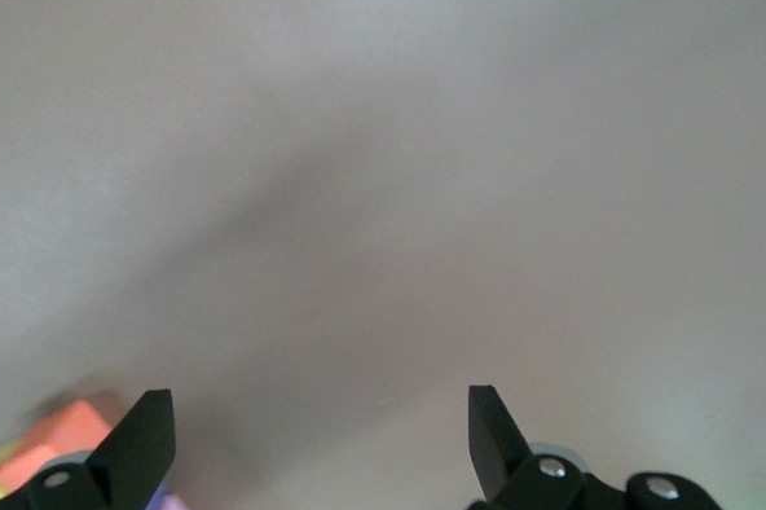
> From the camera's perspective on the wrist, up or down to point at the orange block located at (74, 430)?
Down
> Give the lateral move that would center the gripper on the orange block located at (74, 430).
Left by 23.7 cm
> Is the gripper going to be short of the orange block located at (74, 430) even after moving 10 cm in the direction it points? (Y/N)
Y
